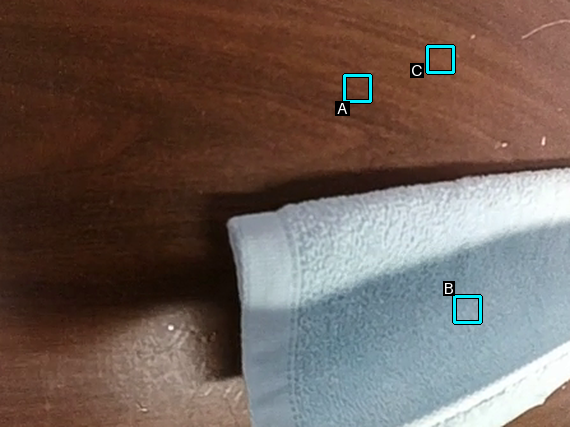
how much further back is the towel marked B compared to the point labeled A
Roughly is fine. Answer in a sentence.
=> Subtracting the depth of the point labeled A from that of the towel marked B gives 3 cm.
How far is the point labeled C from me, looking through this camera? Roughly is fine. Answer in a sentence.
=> The point labeled C appears at a camera distance of 16 cm.
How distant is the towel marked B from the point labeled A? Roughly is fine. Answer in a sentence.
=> Taking depth into account, the point labeled A and the towel marked B are 11 cm apart.
